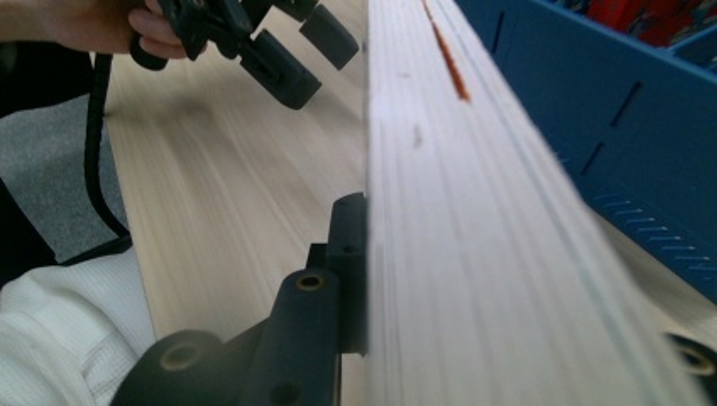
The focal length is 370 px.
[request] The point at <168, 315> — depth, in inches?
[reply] About 7.5 inches from the camera.
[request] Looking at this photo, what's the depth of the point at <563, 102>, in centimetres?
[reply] Approximately 19.4 centimetres.
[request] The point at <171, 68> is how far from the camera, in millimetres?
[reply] 340 millimetres, roughly.
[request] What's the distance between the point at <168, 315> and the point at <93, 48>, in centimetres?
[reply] Straight line: 20.1 centimetres.
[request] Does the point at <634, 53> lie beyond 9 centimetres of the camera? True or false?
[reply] True
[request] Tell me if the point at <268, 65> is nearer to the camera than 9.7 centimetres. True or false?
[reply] False
